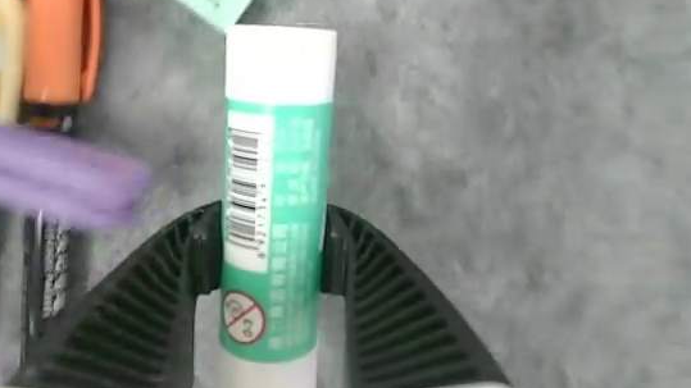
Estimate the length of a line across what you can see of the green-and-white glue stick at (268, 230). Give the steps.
Actual size ≈ 2.0 cm
Edges: (224, 229), (324, 232)
Apparent size = √((324 − 224)² + (232 − 229)²) = 100 px
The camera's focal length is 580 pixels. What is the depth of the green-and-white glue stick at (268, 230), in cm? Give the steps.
Depth = focal length × actual size ÷ apparent size = 580 × 2.0 ÷ 100 = 11.6 cm
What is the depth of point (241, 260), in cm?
11.5
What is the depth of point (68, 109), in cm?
13.8
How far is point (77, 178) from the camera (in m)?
0.12
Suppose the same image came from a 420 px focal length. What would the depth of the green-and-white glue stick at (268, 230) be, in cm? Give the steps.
Depth = focal length × actual size ÷ apparent size = 420 × 2.0 ÷ 100 = 8.4 cm
